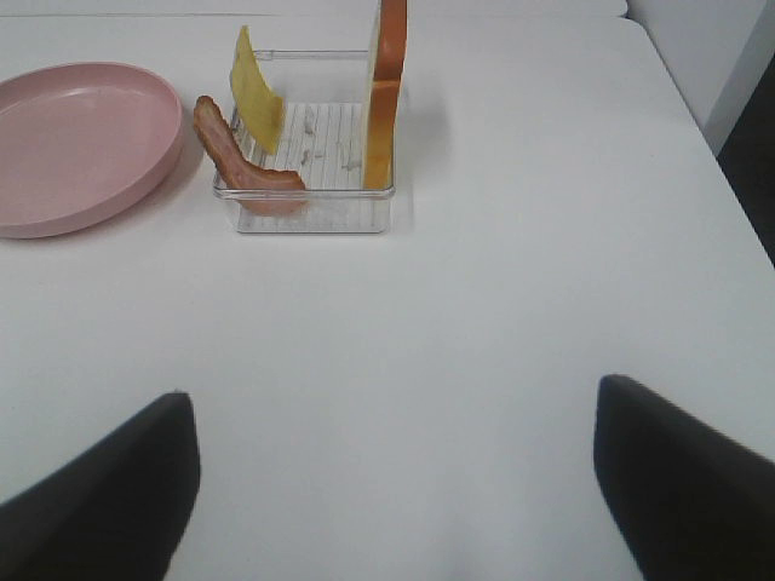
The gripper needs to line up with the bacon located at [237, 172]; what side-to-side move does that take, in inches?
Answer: left by 4.1 inches
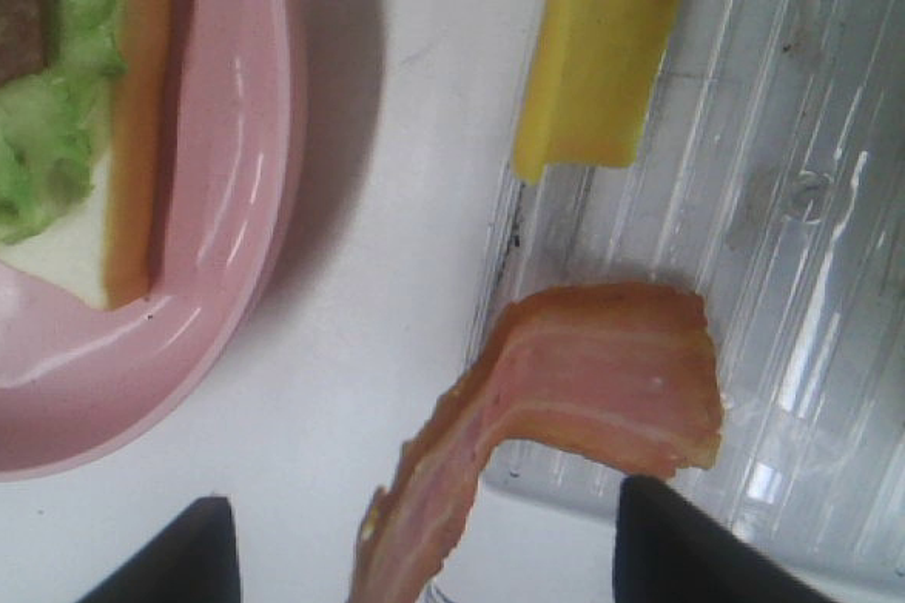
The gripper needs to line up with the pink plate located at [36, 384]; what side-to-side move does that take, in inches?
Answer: left by 4.2 inches
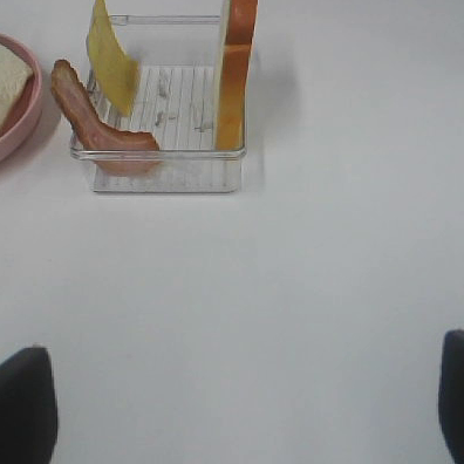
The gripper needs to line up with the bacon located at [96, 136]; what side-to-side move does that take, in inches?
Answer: left by 4.1 inches
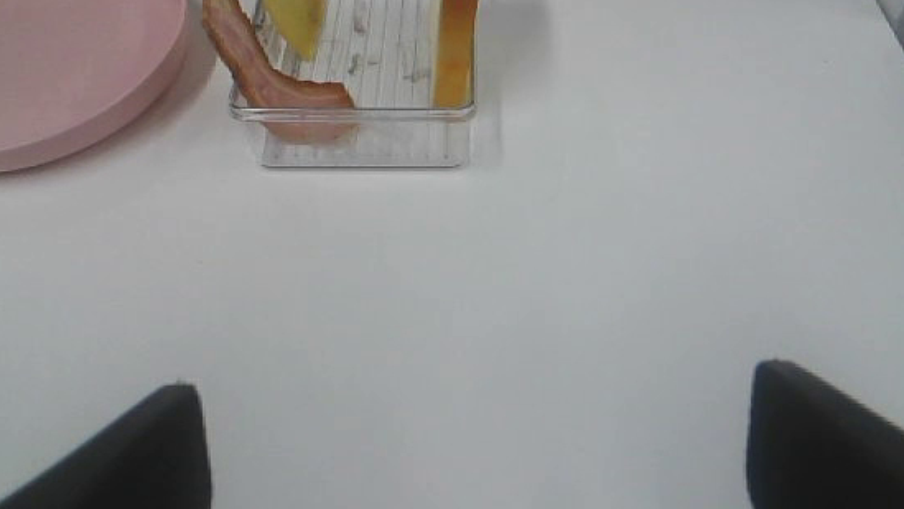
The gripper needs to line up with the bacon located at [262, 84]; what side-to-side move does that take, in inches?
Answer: left by 4.1 inches
